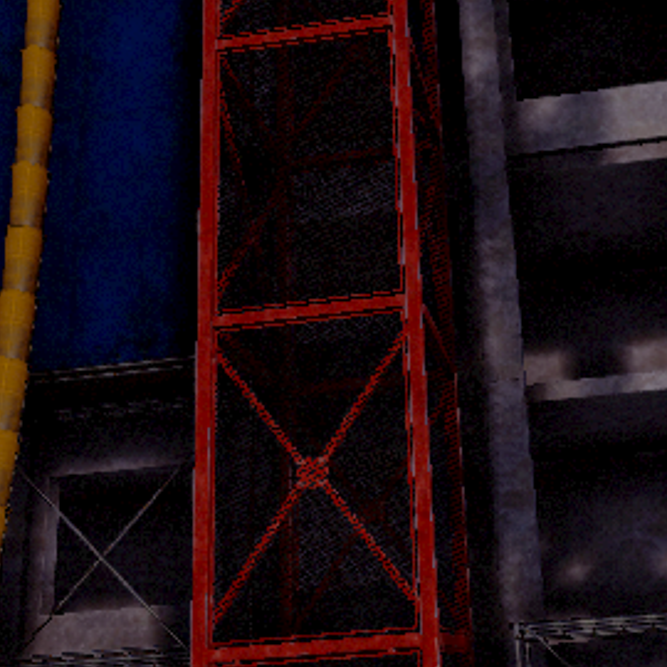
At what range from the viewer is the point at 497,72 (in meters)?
14.1

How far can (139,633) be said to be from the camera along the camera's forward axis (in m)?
12.3

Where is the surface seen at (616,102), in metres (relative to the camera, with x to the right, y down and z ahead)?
(4.79, -3.83, 13.41)

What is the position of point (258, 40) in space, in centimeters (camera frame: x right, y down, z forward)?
(-82, -376, 1190)

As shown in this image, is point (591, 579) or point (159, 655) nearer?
point (159, 655)

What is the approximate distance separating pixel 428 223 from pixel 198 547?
528cm

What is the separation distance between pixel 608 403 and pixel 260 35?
7144mm

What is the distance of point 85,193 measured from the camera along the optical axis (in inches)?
521

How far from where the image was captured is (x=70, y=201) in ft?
43.6

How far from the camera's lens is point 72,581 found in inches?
689

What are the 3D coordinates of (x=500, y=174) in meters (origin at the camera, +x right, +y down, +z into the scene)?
(2.81, -2.56, 13.37)

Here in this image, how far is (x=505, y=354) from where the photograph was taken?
1212cm

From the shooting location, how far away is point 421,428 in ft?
29.7

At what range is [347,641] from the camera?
329 inches

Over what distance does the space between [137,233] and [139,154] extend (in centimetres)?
130

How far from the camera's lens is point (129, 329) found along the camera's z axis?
39.8 feet

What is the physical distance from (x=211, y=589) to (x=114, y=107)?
7.86 m

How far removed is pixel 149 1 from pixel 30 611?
964cm

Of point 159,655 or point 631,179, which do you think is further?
point 631,179

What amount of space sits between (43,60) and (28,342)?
14.5 feet
